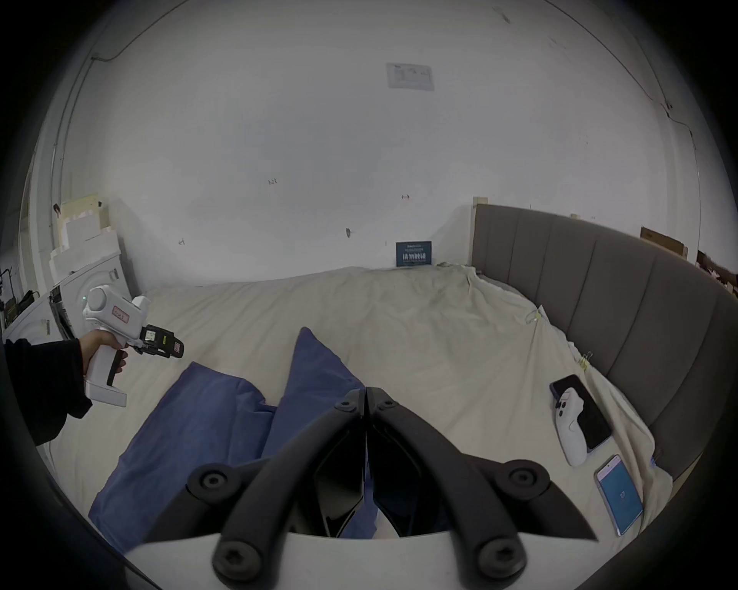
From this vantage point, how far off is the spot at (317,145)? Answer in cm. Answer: 88.5
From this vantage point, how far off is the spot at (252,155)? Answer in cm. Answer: 87.5
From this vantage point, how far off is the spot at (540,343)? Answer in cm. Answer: 42.1
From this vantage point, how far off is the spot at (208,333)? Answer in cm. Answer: 56.2
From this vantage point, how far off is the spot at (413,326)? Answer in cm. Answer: 56.7
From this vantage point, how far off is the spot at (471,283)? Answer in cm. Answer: 77.3
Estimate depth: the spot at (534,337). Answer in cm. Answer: 44.2
